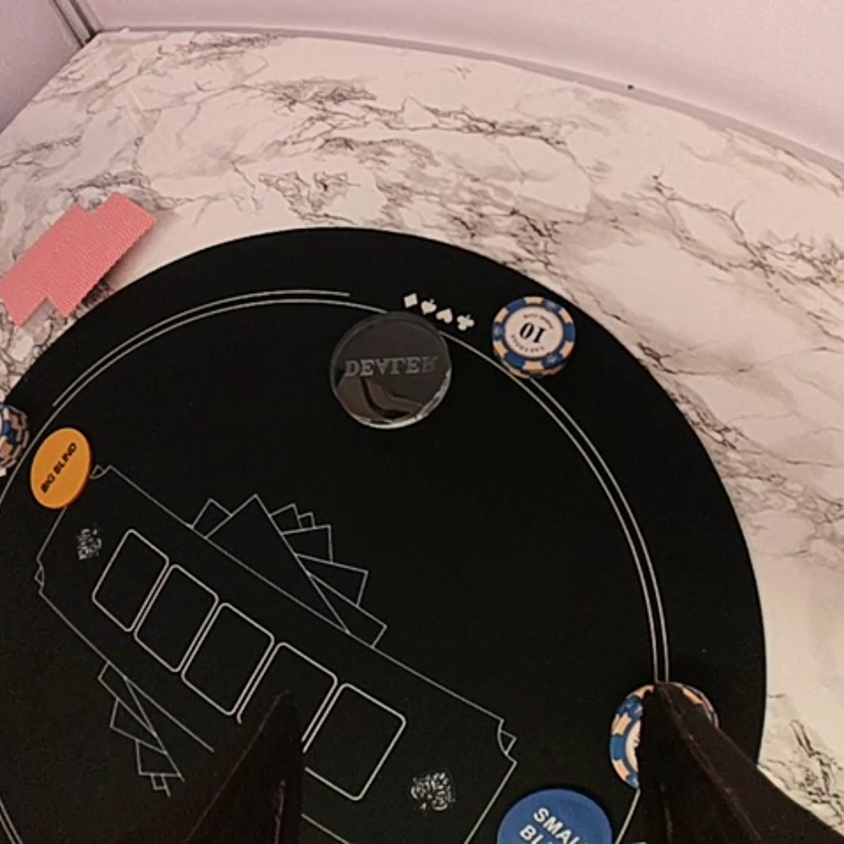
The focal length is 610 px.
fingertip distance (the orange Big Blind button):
315 millimetres
